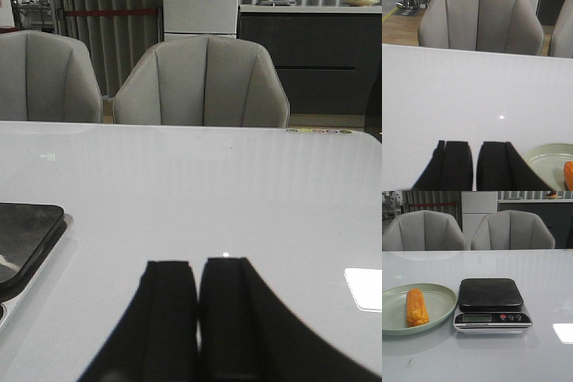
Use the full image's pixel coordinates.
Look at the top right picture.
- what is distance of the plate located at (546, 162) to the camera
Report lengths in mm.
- 460 millimeters
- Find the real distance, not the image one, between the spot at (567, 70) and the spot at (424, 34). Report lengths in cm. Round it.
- 54 centimeters
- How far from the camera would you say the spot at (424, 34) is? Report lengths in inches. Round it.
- 40 inches
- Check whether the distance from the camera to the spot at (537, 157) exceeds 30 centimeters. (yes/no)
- Yes
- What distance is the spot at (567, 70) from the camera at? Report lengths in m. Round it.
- 0.82 meters
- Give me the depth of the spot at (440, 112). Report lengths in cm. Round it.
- 59 centimeters
